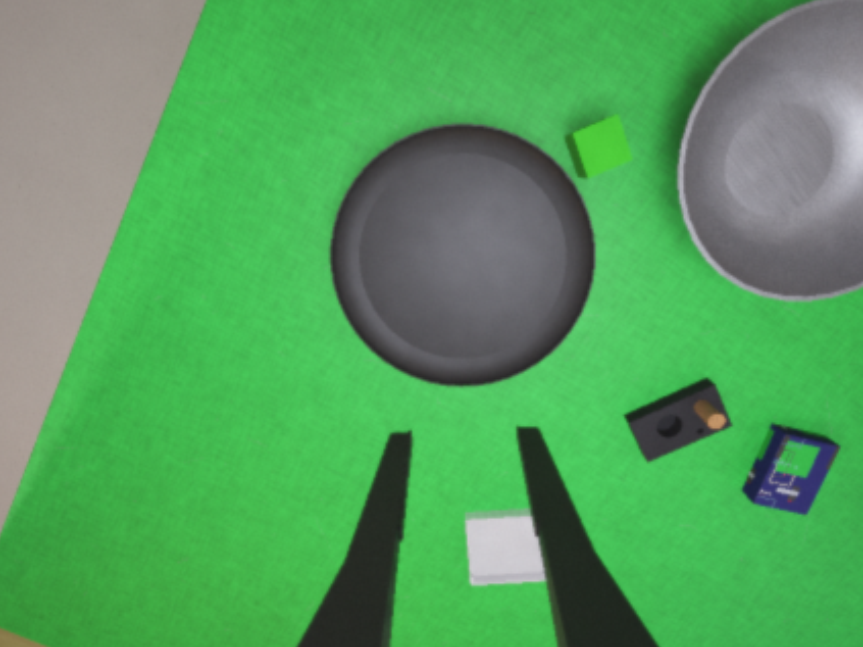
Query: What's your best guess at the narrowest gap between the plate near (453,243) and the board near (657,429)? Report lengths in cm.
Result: 8.5
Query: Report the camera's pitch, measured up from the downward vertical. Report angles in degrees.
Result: 17
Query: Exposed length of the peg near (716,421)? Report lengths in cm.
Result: 2.3
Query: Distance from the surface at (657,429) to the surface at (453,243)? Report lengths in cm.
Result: 22.1
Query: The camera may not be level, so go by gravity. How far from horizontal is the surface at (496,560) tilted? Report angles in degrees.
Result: 0
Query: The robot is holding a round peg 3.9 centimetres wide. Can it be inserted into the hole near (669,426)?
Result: no
